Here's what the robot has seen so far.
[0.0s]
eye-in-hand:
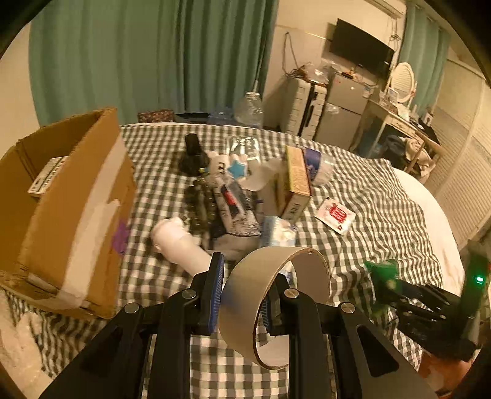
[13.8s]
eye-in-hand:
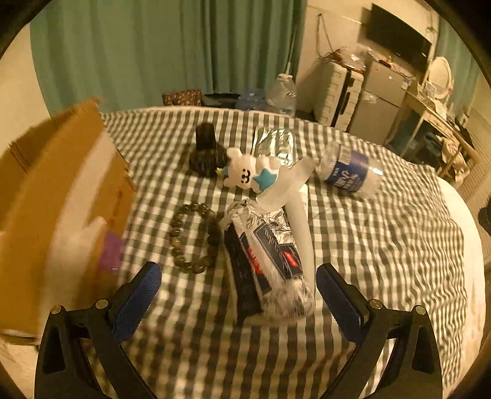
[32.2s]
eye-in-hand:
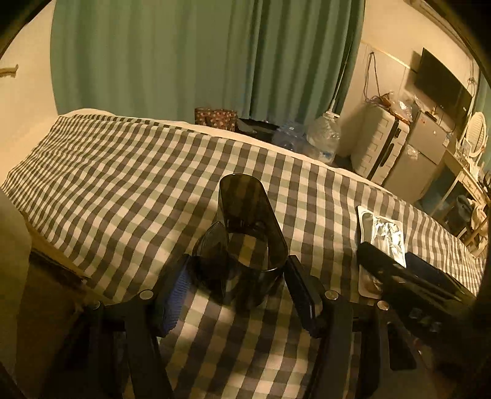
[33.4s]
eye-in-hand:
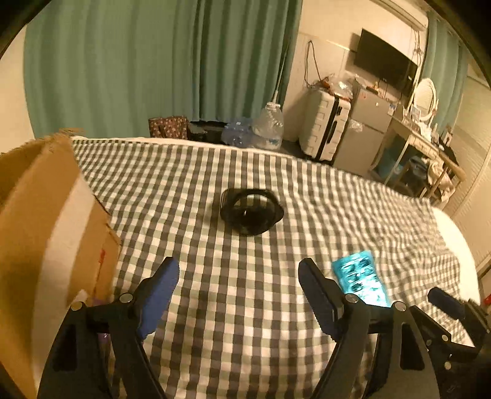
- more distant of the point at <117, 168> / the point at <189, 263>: The point at <117, 168>.
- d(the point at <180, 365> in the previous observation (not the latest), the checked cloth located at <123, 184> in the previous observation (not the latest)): 0.17 m.
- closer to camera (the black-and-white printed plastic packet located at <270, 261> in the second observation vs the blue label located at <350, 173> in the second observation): The black-and-white printed plastic packet.
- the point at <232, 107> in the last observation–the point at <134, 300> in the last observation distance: 1.95 m.
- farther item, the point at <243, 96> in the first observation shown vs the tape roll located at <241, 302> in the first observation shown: The point at <243, 96> in the first observation shown.
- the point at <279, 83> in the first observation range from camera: 1.51 m.
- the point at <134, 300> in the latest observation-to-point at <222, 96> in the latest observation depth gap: 1.55 m.
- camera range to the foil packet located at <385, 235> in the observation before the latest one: 0.14 m.
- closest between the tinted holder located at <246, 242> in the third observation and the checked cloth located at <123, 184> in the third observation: The tinted holder.
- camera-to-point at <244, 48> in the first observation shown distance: 1.31 m.
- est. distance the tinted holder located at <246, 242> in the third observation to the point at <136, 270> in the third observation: 0.09 m.
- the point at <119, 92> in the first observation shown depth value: 0.80 m.
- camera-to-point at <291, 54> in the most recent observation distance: 1.19 m.
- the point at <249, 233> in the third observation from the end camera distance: 0.14 m.
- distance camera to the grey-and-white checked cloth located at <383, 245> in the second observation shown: 0.18 m.
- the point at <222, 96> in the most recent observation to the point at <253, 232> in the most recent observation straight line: 1.81 m.
